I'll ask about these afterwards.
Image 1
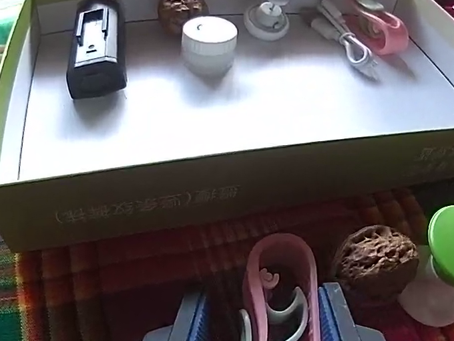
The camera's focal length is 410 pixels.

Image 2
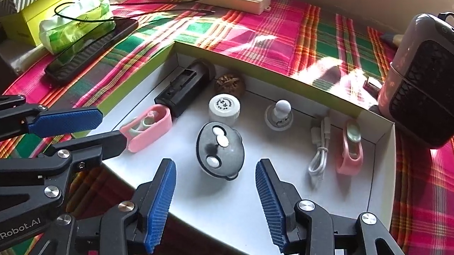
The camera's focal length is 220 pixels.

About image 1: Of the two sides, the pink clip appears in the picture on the right.
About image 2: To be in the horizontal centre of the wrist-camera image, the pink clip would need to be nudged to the right.
